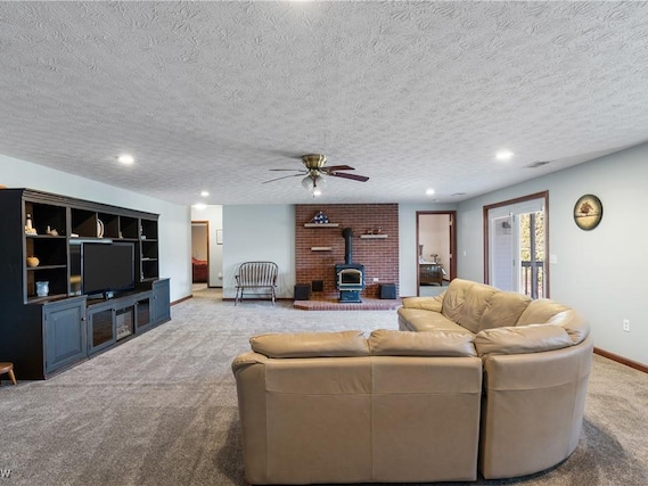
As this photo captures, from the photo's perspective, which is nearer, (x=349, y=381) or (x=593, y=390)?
(x=349, y=381)

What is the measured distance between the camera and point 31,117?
236 centimetres

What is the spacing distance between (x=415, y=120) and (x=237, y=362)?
7.10ft

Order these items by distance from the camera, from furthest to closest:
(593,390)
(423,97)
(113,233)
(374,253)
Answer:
(374,253), (113,233), (593,390), (423,97)

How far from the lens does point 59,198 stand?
3480 millimetres

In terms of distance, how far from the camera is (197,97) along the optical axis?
6.85 feet

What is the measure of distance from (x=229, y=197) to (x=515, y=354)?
5645 millimetres

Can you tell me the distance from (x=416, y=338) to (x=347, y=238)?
5757 mm

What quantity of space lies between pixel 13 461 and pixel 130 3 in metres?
2.61

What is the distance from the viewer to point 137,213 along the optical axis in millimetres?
5009

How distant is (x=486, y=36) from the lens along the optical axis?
1563 mm

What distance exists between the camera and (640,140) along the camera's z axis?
3.21m

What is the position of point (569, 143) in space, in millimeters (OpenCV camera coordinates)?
(2373, -959, 3279)

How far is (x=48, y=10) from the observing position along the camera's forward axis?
50.7 inches

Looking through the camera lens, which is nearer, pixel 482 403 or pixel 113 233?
pixel 482 403

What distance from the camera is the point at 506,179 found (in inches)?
200

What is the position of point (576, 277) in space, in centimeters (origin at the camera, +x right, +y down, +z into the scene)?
(312, 42, 421)

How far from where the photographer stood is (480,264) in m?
6.81

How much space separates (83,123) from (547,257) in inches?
221

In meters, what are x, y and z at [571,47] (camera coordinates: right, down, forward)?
(1.20, -0.96, 1.65)

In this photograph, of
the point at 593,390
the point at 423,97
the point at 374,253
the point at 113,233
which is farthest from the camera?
the point at 374,253

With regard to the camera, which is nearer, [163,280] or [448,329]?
[448,329]

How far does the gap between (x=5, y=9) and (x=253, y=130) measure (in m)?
1.61
